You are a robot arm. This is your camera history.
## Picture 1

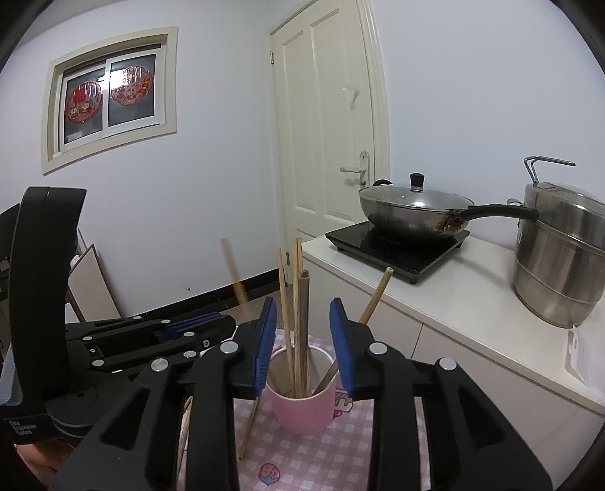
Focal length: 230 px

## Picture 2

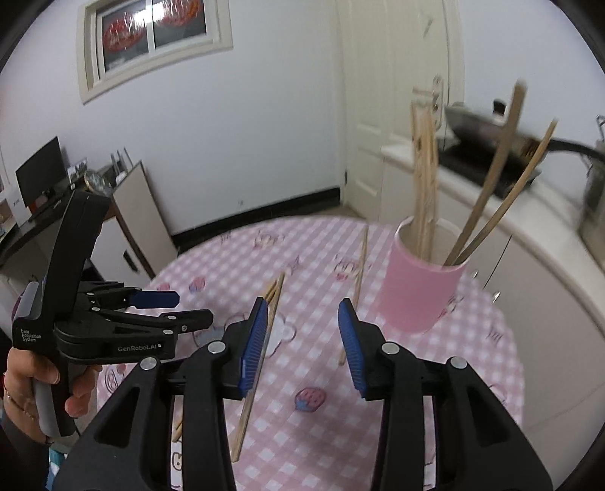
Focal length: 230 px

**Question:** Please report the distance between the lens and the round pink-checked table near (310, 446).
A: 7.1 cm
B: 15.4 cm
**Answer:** B

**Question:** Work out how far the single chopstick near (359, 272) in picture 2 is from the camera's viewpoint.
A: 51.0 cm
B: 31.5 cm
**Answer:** B

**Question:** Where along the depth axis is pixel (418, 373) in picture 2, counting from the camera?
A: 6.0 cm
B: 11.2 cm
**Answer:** A

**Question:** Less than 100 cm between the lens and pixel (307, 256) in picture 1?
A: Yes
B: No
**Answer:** A

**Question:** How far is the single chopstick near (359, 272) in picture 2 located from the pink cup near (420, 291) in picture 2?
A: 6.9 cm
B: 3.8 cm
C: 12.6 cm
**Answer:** C

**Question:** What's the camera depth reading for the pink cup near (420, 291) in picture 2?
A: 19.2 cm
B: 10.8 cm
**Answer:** A

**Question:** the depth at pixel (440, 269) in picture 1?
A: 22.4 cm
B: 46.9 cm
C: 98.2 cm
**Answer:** B

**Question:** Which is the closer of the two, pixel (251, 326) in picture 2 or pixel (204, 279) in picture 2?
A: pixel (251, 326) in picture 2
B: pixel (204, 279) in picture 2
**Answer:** A

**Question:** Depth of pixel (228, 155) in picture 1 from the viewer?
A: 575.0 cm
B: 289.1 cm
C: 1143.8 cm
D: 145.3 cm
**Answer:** D

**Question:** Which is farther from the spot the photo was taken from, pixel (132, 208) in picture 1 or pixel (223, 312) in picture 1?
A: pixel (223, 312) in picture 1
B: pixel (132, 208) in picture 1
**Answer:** A

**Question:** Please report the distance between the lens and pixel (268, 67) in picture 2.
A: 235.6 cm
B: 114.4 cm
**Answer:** B

